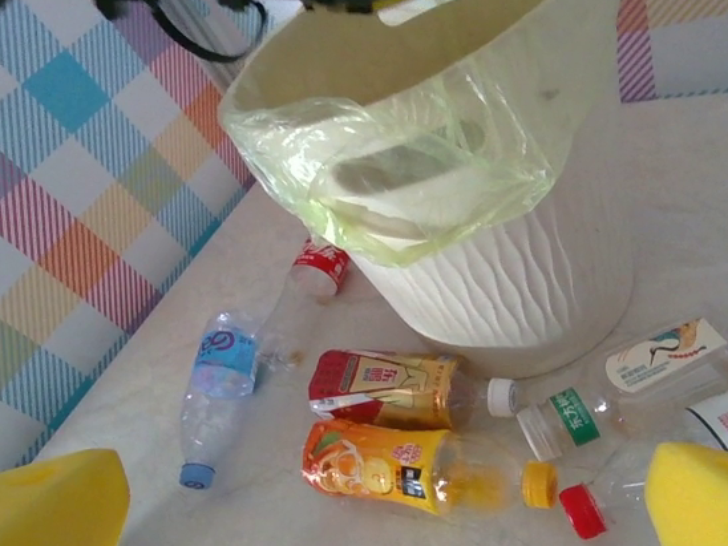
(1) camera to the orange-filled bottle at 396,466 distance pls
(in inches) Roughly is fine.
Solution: 15 in
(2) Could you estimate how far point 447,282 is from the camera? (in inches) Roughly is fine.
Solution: 14 in
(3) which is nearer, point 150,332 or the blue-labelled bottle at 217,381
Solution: The blue-labelled bottle at 217,381
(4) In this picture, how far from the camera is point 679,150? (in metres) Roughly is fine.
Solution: 0.55 m
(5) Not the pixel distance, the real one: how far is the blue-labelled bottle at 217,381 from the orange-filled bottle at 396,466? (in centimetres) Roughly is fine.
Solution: 25 cm
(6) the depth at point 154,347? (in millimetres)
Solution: 766 mm
